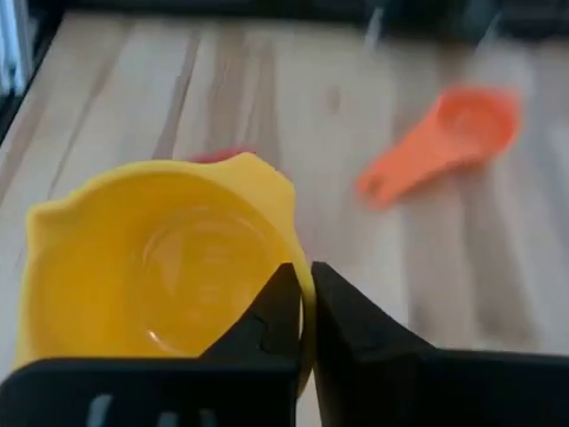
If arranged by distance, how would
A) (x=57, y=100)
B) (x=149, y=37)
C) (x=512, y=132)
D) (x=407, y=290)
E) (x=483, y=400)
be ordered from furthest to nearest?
(x=149, y=37) > (x=57, y=100) > (x=512, y=132) > (x=407, y=290) > (x=483, y=400)

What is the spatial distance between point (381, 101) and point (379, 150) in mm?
53

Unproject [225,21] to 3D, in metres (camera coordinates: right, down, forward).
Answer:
(-0.059, -0.191, 0.379)

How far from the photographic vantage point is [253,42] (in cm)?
36.6

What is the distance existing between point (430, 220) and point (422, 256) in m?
0.031

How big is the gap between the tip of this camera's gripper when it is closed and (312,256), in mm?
157

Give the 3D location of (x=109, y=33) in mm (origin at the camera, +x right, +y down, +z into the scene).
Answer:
(-171, -175, 363)

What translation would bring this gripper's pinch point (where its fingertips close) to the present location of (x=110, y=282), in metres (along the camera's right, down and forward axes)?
(-0.059, 0.002, 0.008)

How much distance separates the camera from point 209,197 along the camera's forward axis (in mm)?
113

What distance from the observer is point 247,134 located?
312 mm

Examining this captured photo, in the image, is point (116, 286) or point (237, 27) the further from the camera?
point (237, 27)

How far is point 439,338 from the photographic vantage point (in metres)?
0.244

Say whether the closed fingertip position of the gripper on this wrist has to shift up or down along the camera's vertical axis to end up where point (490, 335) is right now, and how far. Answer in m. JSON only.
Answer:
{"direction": "down", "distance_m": 0.057}

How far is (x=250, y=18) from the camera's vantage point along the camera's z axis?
0.382 metres

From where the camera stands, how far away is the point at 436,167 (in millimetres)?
278

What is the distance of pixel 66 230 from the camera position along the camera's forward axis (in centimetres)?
10.5

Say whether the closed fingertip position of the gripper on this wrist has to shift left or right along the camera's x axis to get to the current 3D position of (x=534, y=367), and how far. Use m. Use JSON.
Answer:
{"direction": "right", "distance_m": 0.019}

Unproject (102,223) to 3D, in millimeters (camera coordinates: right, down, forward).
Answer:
(-54, 3, 110)

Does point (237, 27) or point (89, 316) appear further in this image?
point (237, 27)

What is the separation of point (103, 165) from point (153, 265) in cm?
20.3

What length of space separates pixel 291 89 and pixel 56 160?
203mm

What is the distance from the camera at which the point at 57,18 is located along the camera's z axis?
368 millimetres

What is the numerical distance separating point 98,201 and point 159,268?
1.18 inches

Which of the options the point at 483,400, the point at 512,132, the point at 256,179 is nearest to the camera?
the point at 483,400

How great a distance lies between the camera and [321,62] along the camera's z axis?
0.357 metres

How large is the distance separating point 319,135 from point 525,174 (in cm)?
16.3

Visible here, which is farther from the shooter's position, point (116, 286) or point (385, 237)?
point (385, 237)
